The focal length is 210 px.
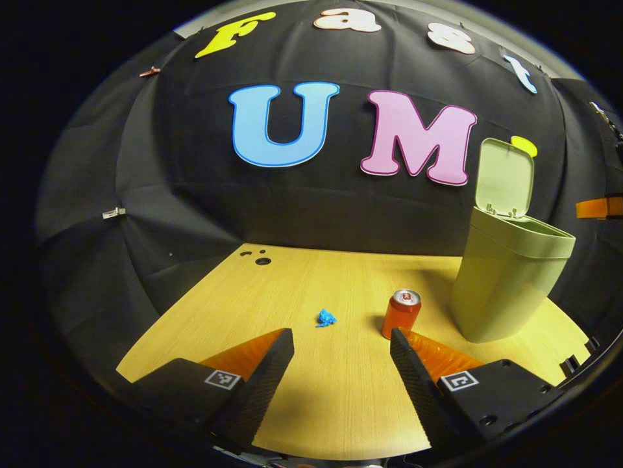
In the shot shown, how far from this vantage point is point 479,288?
293 millimetres

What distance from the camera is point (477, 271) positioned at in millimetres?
309

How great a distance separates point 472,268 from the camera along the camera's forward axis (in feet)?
1.088

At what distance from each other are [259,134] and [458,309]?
758 millimetres

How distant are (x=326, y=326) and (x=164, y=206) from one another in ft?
2.278

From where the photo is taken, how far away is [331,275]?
1.946 feet

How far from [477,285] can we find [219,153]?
31.67 inches

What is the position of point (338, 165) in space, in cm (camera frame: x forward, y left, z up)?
(57.6, -7.4, 22.9)

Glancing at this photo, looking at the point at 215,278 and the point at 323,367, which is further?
the point at 215,278

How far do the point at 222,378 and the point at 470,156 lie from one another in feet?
2.499

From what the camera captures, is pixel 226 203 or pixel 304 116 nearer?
pixel 304 116

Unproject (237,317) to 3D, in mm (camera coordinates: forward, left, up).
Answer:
(410, 170, -207)

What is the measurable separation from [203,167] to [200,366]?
0.702 m

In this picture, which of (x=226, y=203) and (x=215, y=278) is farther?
(x=226, y=203)

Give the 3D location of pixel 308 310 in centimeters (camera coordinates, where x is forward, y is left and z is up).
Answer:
(44.7, 1.1, -19.7)

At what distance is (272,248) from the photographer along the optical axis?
2.516ft

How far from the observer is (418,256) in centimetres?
69.2

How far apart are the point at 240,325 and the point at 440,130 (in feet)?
2.576

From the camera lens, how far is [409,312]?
316mm

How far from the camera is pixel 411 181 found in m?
0.557

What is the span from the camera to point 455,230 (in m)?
0.599
